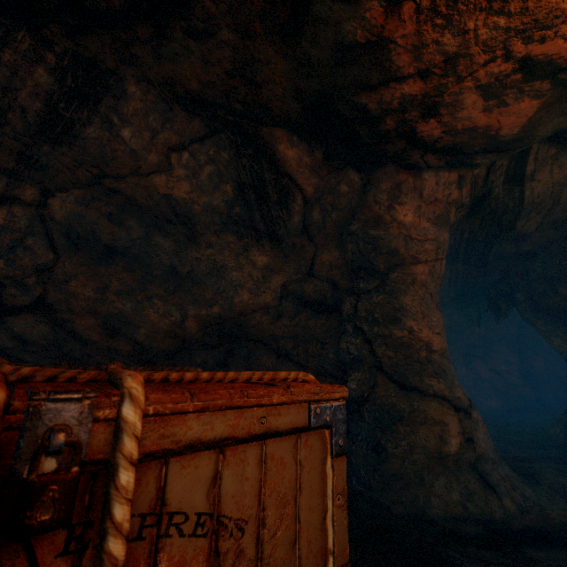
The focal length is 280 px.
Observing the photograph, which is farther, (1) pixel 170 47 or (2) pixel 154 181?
(2) pixel 154 181

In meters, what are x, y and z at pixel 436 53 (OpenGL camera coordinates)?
(1.49, 2.24, -2.77)

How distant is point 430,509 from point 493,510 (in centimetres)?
79

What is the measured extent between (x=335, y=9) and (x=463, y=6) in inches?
42.8

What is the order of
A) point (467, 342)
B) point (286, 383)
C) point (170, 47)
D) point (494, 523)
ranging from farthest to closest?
1. point (467, 342)
2. point (494, 523)
3. point (170, 47)
4. point (286, 383)

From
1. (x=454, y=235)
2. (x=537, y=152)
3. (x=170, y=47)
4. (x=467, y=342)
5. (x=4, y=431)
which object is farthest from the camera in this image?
(x=467, y=342)

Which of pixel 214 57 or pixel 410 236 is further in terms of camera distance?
pixel 410 236

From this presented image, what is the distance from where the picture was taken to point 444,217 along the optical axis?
191 inches

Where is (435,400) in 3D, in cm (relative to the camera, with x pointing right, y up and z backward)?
(215, -165, -400)

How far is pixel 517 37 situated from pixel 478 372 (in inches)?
539

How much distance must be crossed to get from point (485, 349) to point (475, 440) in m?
11.3

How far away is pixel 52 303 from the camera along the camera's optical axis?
364cm

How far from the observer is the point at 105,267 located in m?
4.11

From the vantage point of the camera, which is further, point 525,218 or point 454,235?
point 454,235

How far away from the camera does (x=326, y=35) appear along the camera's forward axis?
286 cm

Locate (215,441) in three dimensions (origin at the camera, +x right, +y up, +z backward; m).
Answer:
(-0.20, -0.46, -0.82)

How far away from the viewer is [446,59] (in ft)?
9.26

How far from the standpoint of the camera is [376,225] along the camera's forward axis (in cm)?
484

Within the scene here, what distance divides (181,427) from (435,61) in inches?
149

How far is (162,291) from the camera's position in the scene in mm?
4312

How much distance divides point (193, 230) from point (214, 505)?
4.36m

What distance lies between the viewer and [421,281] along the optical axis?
461cm

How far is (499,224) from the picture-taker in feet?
18.6
